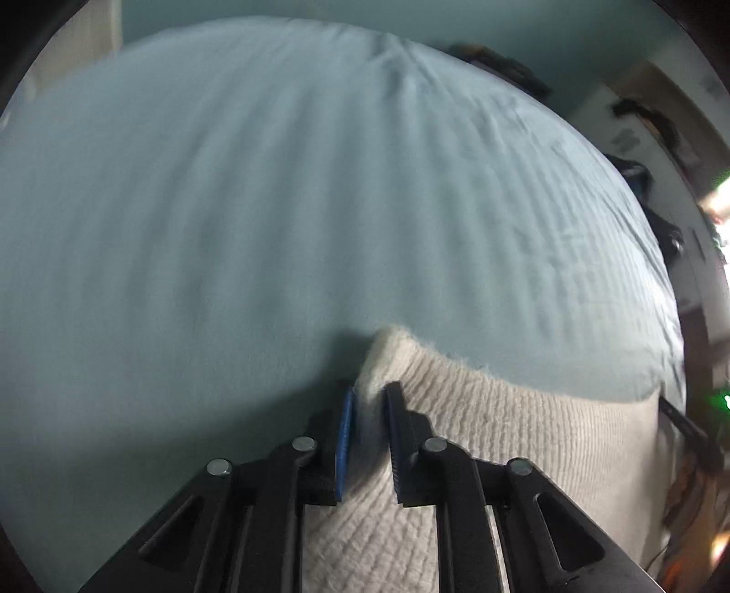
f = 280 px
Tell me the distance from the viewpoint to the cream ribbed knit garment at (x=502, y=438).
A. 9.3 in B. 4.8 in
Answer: B
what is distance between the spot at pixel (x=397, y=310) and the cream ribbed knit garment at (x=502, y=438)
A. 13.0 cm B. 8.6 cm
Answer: B
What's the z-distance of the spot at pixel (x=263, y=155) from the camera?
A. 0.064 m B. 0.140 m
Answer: B
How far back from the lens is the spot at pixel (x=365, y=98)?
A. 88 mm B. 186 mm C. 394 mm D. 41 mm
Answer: B
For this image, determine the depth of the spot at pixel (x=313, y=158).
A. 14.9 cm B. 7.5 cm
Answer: A
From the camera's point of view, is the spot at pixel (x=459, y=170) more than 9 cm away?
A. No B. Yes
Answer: B
